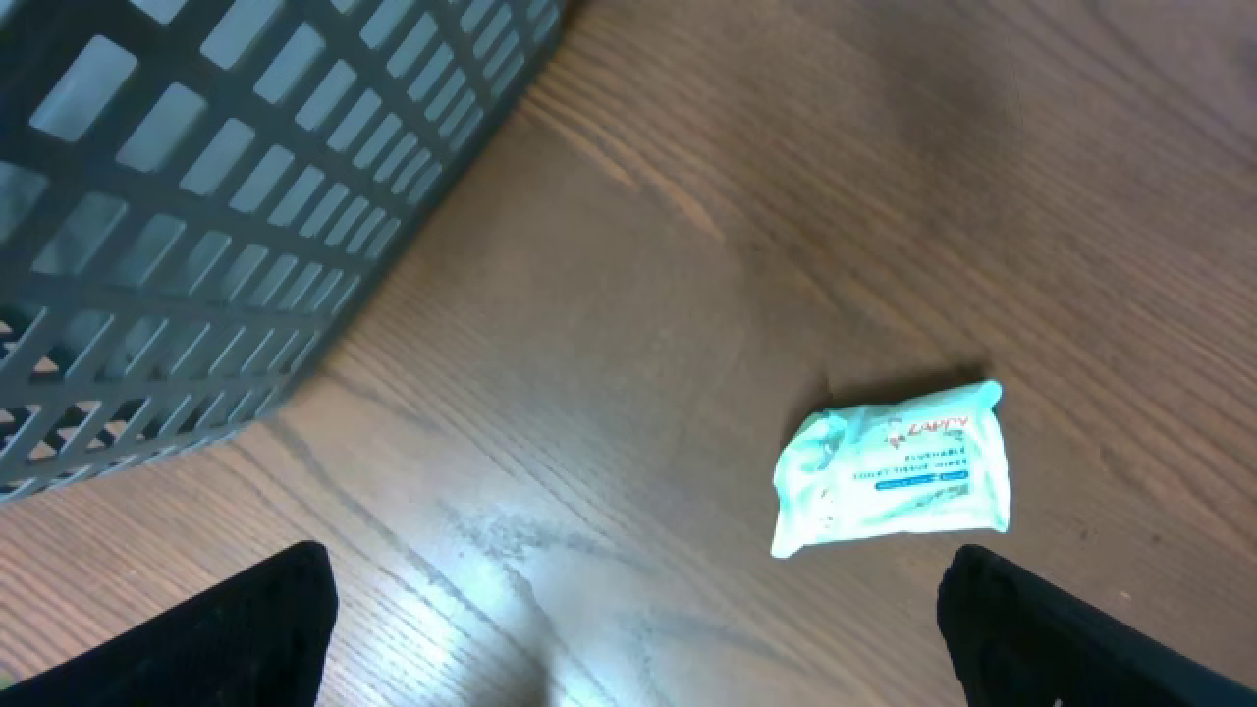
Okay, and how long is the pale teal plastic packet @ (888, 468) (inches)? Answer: 4.7 in.
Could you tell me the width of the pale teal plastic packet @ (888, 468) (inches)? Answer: 2.6 in.
